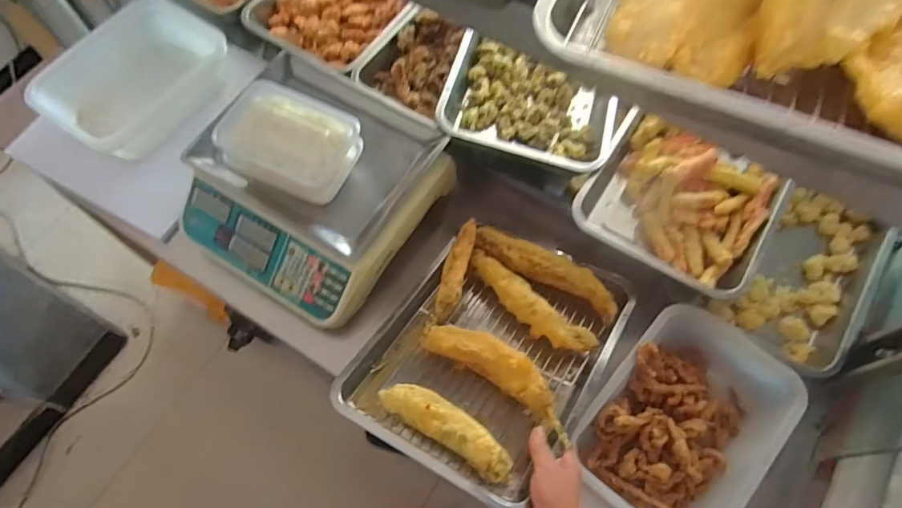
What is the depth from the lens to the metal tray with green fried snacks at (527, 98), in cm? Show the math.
Edges: (446, 79), (616, 140)
Physical size across the view ≈ 29.0 cm
Size in pixels = √((616 − 446)² + (140 − 79)²) = 181 px
Focal length ≈ 490 px
Depth = focal length × physical size / size in pixels = 490 × 29.0 / 181 = 78.5 cm
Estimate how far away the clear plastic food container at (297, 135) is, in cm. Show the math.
Edges: (221, 118), (350, 174)
Physical size across the view ≈ 19.1 cm
Size in pixels = √((350 − 221)² + (174 − 118)²) = 141 px
Depth = focal length × physical size / size in pixels = 490 × 19.1 / 141 = 66.4 cm
